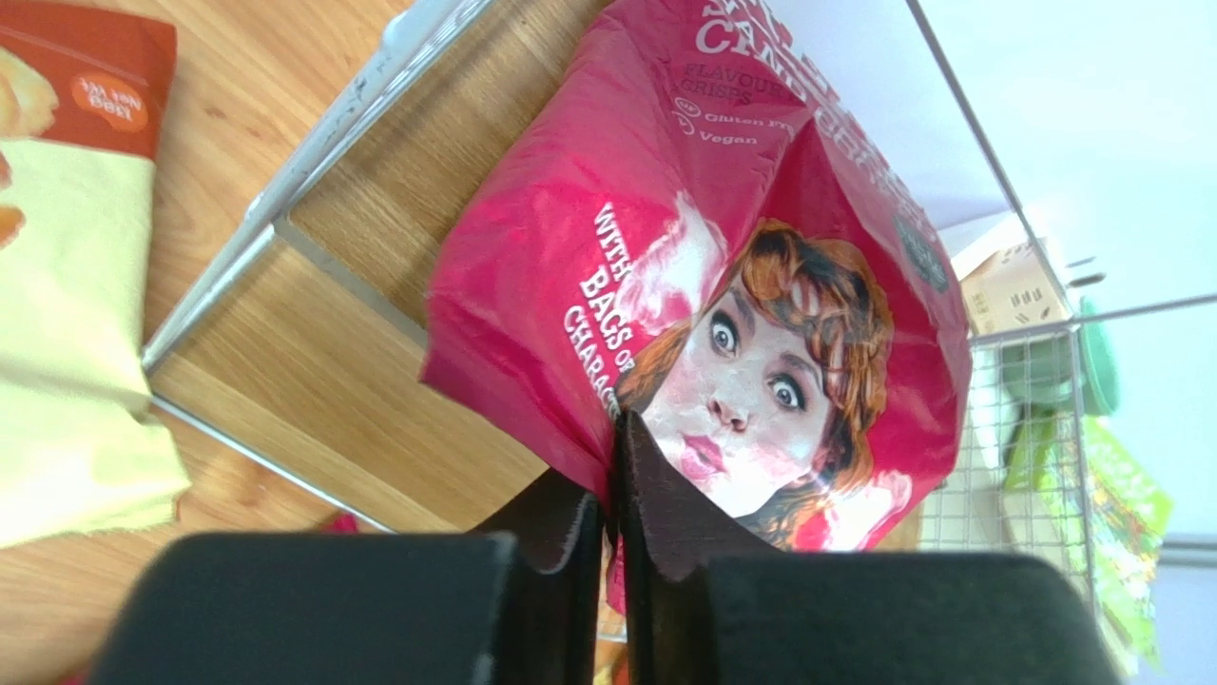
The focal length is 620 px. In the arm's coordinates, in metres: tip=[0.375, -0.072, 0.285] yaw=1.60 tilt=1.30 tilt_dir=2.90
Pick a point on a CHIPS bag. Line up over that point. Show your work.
CHIPS bag: at (695, 277)
Where the gripper would land: (276, 490)
Gap right in the image: about 0.007 m
Gap up in the image: about 0.036 m
Image right, in the arm's axes = (cos(yaw), sin(yaw)) = (cos(1.60), sin(1.60)) = (-0.029, 1.000)
Image up, in the arm's axes = (-sin(yaw), cos(yaw)) = (-1.000, -0.029)
Move = gap right * image right + gap up * image up = 0.007 * (-0.029, 1.000) + 0.036 * (-1.000, -0.029) = (-0.036, 0.006) m
Target = tip + move = (0.375, -0.072) + (-0.036, 0.006) = (0.339, -0.066) m
Length of the move = sqrt((-0.036)^2 + 0.006^2) = 0.036 m
Already lined up (within 0.02 m)? 0.036 >= 0.02, so no
